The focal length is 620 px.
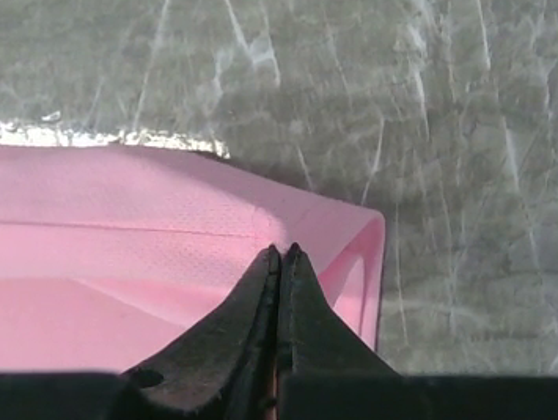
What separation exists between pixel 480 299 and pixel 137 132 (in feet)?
0.472

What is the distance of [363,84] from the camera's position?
0.735ft

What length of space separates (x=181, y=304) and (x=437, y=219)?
0.108 metres

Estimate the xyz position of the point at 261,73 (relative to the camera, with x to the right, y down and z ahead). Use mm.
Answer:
(-6, -51, 231)

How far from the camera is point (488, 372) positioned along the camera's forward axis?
0.222 metres

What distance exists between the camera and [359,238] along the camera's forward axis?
22.8 centimetres

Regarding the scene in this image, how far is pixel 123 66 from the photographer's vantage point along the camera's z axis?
0.242m

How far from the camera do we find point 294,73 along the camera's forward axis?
9.01 inches

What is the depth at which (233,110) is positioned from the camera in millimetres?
235

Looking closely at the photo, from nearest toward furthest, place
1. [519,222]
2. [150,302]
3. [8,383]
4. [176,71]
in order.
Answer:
[8,383] → [519,222] → [176,71] → [150,302]

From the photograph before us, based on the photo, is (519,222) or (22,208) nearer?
(519,222)

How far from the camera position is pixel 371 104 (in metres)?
0.224

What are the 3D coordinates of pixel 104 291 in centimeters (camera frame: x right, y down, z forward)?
(-7.3, 3.4, 26.2)

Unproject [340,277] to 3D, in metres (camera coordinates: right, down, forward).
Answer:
(0.023, 0.025, 0.230)

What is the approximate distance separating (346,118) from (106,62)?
98 mm

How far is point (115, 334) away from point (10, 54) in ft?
0.401

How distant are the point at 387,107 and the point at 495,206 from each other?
2.07 inches

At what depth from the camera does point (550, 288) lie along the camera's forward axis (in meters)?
0.216

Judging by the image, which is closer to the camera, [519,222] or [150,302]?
[519,222]

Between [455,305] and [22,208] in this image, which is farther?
[22,208]

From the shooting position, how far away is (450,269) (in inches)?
8.75

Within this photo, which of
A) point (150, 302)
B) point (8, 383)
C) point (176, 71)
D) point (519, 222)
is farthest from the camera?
point (150, 302)

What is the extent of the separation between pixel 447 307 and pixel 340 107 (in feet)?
0.271
